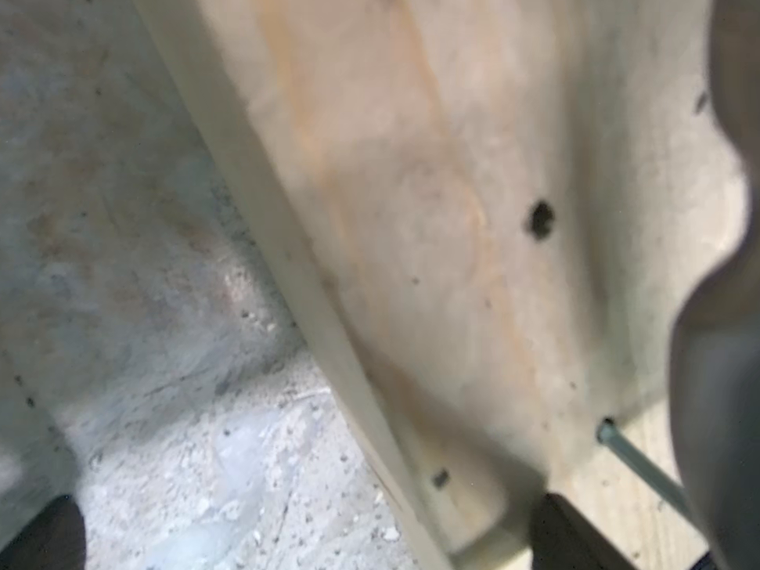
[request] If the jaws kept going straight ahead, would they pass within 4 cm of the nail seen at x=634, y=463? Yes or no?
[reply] no
